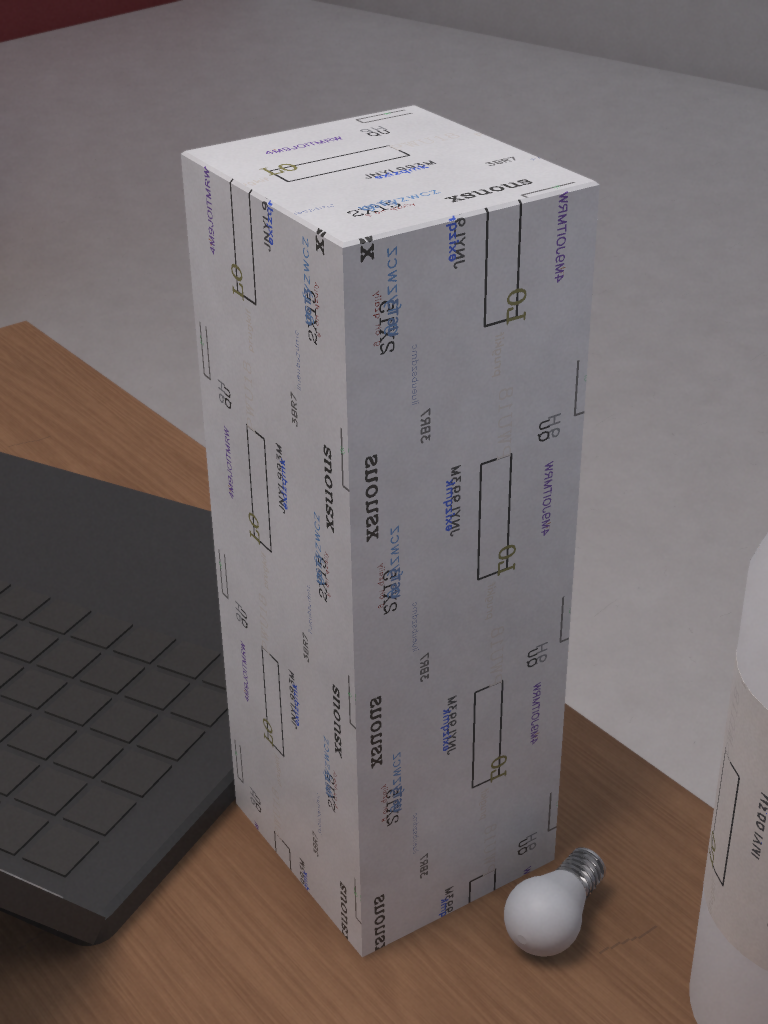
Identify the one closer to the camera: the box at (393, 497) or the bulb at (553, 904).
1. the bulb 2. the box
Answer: 2. the box
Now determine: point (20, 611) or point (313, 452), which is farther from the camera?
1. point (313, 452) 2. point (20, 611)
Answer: 2. point (20, 611)
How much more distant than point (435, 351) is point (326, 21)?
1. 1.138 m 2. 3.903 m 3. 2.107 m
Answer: 2. 3.903 m
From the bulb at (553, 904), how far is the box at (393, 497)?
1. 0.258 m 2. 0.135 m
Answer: 2. 0.135 m
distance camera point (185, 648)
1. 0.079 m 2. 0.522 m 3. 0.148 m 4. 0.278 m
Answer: 2. 0.522 m
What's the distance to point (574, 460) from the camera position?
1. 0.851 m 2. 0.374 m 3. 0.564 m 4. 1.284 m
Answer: 2. 0.374 m
